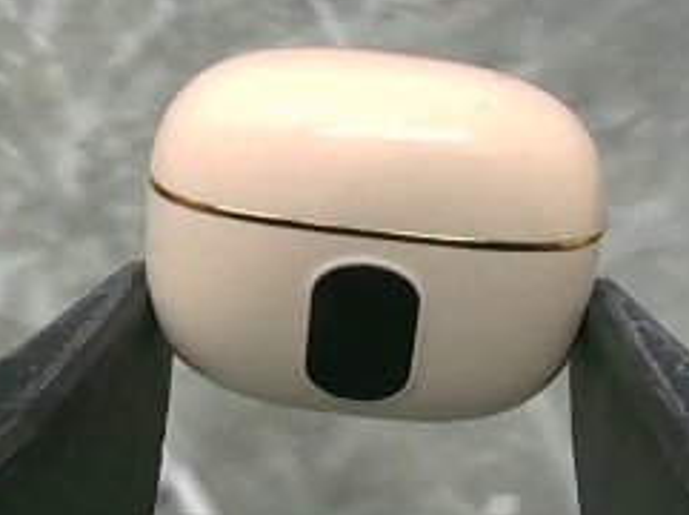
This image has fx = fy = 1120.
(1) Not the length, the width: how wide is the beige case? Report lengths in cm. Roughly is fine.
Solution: about 5 centimeters
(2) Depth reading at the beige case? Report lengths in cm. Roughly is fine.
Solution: about 12 centimeters
